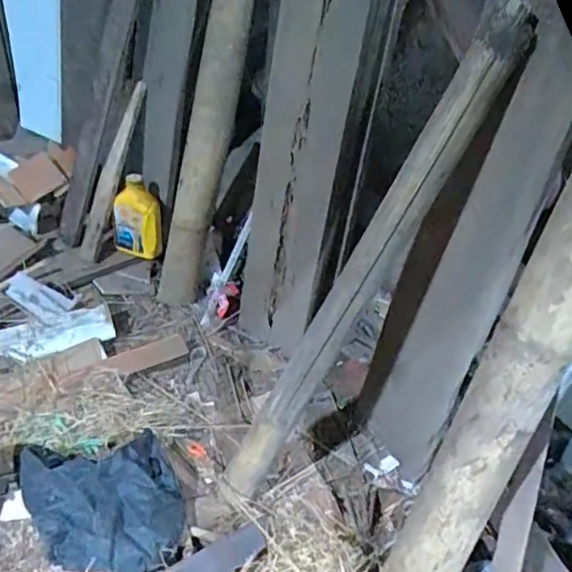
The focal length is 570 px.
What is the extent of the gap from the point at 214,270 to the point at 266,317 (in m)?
0.209

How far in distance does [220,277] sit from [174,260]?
0.386 ft

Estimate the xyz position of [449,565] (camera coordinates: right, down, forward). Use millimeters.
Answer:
(195, 333, 696)

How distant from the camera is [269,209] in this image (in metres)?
1.146

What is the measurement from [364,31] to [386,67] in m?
0.093

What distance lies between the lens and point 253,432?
33.94 inches

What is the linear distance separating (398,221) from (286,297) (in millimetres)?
464

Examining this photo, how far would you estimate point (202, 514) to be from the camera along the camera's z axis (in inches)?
34.29

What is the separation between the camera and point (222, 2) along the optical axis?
0.998 meters

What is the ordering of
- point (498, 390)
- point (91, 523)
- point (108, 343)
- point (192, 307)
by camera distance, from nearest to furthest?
point (498, 390)
point (91, 523)
point (108, 343)
point (192, 307)

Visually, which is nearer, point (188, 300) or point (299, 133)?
point (299, 133)

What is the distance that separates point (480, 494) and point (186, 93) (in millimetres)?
880

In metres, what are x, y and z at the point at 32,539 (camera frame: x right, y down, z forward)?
(-0.361, 0.361, 0.826)

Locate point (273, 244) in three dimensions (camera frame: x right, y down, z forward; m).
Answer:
(-0.025, -0.084, 1.167)

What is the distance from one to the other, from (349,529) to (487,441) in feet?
1.065

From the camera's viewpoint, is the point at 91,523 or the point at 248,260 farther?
the point at 248,260

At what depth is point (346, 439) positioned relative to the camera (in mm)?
1036

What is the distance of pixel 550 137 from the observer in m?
0.687

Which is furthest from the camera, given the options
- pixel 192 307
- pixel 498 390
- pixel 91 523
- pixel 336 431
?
pixel 192 307

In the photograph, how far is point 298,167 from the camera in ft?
3.347

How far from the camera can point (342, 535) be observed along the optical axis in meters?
0.824

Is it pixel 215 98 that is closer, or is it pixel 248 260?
pixel 215 98

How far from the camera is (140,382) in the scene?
1.103m
